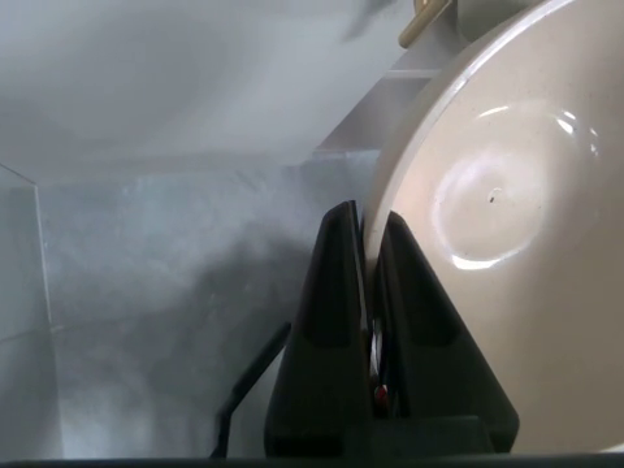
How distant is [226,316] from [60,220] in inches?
12.61

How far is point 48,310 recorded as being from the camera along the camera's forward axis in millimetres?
706

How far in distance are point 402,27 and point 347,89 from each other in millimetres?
105

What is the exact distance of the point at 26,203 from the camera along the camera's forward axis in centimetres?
67.3

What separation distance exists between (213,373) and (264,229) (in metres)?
0.277

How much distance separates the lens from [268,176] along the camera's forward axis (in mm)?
818

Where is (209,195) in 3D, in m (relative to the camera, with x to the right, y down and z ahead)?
(-0.185, -0.070, 0.786)

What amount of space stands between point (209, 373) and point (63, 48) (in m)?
0.624

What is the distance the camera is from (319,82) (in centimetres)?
37.5

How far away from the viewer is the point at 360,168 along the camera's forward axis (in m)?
0.860

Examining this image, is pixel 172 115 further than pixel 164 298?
No

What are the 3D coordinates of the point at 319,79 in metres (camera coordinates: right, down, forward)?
(0.007, -0.133, 0.369)

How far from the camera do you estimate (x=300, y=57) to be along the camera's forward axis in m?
0.320

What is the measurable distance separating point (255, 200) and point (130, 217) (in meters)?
0.219

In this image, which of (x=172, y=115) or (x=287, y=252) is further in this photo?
(x=287, y=252)

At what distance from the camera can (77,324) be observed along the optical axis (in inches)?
28.17

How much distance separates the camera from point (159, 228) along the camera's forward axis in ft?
2.495

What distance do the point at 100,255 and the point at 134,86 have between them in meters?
0.495

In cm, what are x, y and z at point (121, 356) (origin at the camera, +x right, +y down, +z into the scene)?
(-32.3, 20.9, 72.9)

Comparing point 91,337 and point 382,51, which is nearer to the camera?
point 382,51

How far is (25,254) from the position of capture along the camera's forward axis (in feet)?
2.131
